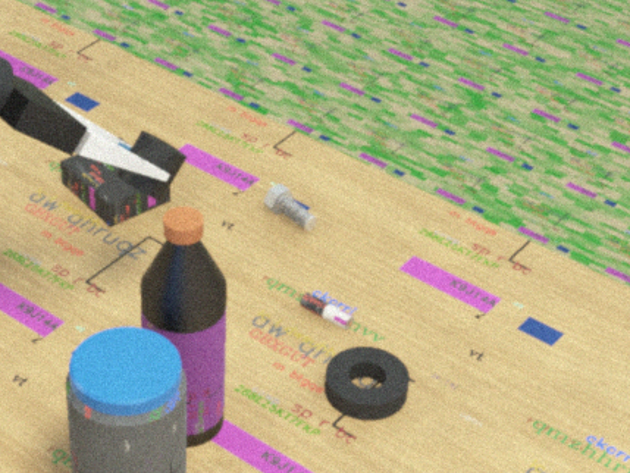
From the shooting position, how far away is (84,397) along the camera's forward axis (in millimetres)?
1039

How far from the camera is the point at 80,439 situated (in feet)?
3.50

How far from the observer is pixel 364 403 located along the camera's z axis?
122.7 centimetres

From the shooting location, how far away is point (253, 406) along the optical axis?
4.077ft

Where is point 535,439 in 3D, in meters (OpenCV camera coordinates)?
(0.182, 0.168, 1.232)

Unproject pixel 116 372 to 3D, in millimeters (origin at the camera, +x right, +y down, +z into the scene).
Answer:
(-142, 98, 1052)

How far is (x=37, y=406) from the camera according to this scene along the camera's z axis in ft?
4.03

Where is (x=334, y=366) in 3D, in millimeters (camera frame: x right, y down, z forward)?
(16, 111, 1259)

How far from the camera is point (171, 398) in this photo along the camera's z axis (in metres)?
1.06

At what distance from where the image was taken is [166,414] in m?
1.05

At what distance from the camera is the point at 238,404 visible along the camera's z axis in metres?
1.24

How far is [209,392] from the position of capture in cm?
117.2
